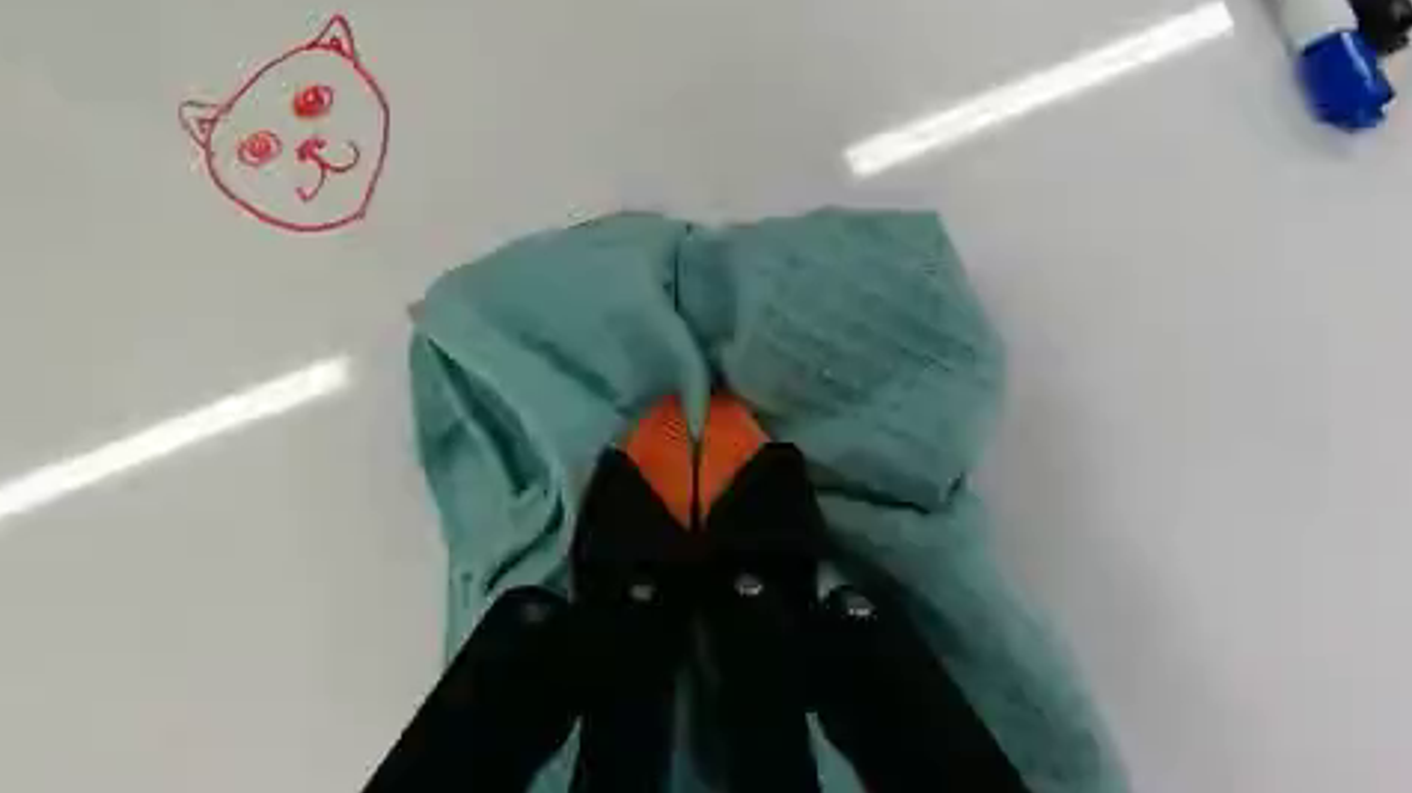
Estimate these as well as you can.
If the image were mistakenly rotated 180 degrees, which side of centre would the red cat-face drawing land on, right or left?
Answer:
right
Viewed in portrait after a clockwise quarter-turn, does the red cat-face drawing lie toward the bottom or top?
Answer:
top
